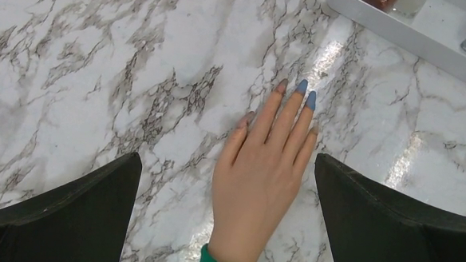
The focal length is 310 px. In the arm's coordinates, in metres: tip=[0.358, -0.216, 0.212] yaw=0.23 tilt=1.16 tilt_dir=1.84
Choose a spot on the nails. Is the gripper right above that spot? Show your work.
Nails: pixel (310, 104)
Spot straight below the gripper: (247, 187)
Error right in the picture ~ 0.068 m
Error up in the picture ~ 0.089 m
Picture right, in the arm's axes = (cos(yaw), sin(yaw)) = (cos(0.23), sin(0.23)) = (0.974, 0.228)
Picture up, in the arm's axes = (-sin(yaw), cos(yaw)) = (-0.228, 0.974)
Move = error right * picture right + error up * picture up = 0.068 * (0.974, 0.228) + 0.089 * (-0.228, 0.974) = (0.046, 0.102) m
New position = tip + move = (0.358, -0.216) + (0.046, 0.102) = (0.404, -0.114) m
Length of the move = sqrt(0.046**2 + 0.102**2) = 0.112 m
Lined up (within 0.02 m)? 0.112 >= 0.02, so no
